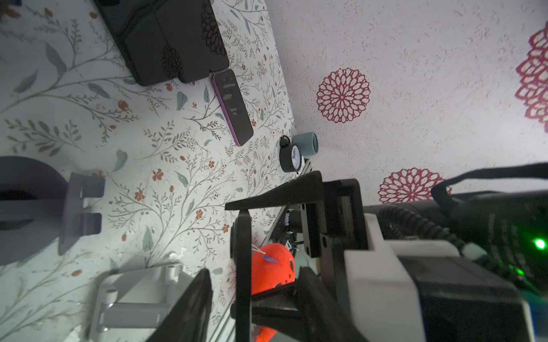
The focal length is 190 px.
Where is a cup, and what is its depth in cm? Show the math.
Pixel: (307, 144)
Opposite edges: (302, 133), (311, 156)
Size in the image = sqrt((311 - 302)^2 + (156 - 133)^2) = 25 px
Physical size ≈ 8.0 cm
Distance from the camera = focal length * physical size / size in the image = 190 * 8.0 / 25 = 60.8 cm
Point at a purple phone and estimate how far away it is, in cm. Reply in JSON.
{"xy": [232, 111], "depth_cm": 40.9}
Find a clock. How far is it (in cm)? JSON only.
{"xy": [290, 156], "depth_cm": 58.0}
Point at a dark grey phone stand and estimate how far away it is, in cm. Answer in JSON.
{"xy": [44, 207], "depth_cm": 17.0}
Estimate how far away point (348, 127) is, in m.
0.700
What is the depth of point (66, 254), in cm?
19.5
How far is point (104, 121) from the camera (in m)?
0.229
